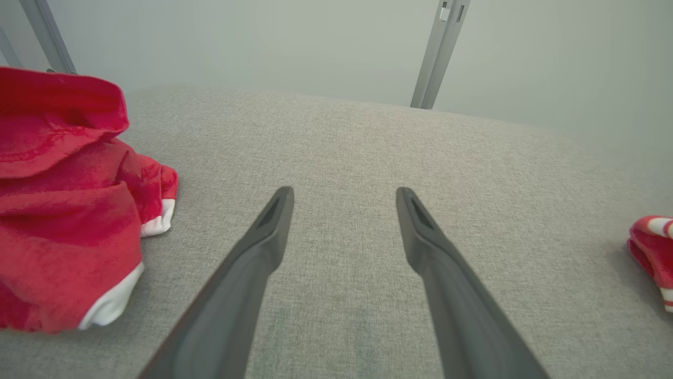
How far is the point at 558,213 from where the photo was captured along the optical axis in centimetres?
22.5

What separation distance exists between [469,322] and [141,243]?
19.2 centimetres

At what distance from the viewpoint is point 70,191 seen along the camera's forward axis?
12.2cm

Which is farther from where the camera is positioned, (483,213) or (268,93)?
(268,93)

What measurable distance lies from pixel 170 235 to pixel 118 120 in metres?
0.079

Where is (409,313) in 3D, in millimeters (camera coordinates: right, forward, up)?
(43, 151, -78)

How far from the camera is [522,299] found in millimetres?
163

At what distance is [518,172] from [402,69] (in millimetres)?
467

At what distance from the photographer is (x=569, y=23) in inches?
22.24

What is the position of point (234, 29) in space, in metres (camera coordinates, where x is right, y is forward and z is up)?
(-0.236, 0.579, 0.351)

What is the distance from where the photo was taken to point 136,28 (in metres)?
0.571

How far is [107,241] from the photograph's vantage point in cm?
13.3

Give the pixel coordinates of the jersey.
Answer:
(651, 247)

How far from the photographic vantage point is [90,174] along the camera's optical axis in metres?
0.135

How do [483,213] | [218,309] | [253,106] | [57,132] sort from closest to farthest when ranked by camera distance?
1. [218,309]
2. [57,132]
3. [483,213]
4. [253,106]

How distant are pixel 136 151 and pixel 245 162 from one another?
0.338 ft

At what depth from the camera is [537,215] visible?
0.221 meters

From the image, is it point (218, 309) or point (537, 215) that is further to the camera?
point (537, 215)
